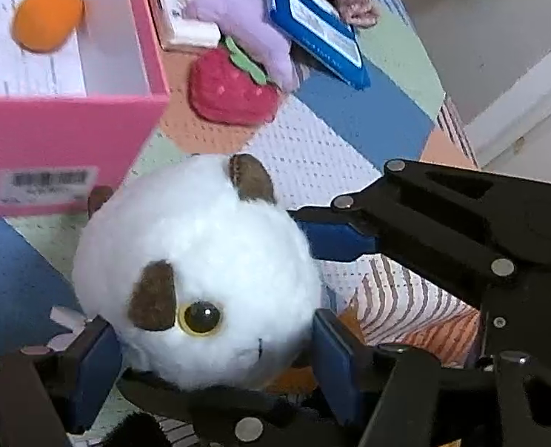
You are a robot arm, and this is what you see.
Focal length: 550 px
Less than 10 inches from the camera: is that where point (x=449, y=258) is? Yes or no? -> Yes.
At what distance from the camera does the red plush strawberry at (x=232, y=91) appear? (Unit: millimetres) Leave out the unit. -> 364
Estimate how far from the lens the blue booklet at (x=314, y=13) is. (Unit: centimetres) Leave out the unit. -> 44.2
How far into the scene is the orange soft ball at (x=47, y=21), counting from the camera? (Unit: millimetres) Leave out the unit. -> 314
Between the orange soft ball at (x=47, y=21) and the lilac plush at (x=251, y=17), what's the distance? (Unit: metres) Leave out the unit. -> 0.156
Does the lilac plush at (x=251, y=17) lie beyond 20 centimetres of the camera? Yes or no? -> Yes.
